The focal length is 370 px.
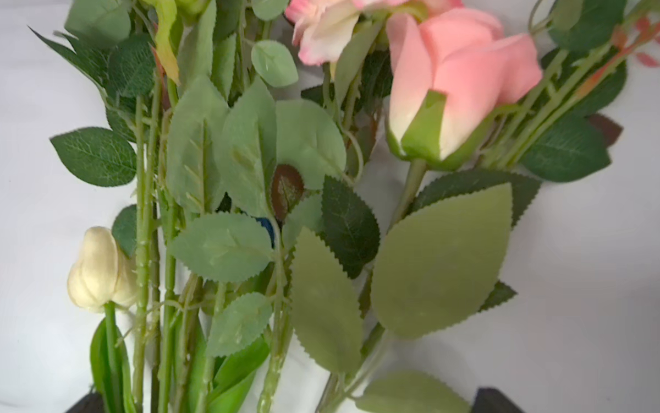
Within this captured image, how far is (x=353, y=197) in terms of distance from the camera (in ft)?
0.524

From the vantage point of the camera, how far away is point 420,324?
15.7cm

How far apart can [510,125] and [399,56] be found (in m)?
0.060

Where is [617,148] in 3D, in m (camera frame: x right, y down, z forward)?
(0.132, -0.025, 0.188)

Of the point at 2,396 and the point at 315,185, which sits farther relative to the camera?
the point at 2,396

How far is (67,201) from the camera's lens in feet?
0.737

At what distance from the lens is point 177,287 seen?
0.173m

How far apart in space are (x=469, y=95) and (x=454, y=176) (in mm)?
34

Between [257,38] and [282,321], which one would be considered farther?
[257,38]

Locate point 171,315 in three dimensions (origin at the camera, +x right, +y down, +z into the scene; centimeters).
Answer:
(-7.4, 4.7, 16.4)

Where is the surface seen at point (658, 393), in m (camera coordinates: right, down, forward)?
(0.126, 0.068, 0.160)

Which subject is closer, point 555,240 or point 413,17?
point 413,17

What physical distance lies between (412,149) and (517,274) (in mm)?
73

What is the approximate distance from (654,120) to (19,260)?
359 millimetres

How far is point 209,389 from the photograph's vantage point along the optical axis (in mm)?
152

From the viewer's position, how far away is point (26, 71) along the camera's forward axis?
0.867 feet

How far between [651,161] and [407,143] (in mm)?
113

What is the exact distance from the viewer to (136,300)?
0.184 m

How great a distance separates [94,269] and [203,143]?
8.2 centimetres

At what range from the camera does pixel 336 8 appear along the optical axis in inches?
6.07

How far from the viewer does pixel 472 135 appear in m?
0.159
